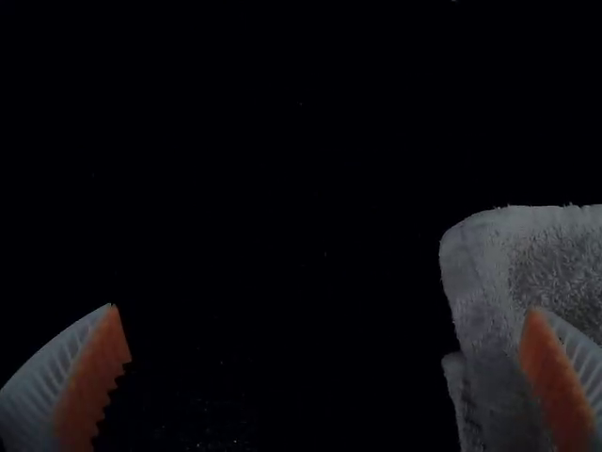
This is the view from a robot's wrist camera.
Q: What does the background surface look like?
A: It is almost completely black, with a few tiny pale specks.
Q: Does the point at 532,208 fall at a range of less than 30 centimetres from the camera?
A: Yes
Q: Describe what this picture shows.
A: A folded grey towel lies at the right of a very dark surface, with two orange and whitish gripper fingers reaching in at the lower left and lower right.
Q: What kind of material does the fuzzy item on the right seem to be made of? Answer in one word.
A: Fabric
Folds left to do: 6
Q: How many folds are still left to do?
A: 6 folds
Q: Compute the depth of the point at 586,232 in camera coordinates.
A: About 15.2 centimetres
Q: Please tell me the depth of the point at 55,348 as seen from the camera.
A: About 9.6 centimetres
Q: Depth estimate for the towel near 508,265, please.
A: About 14.4 centimetres
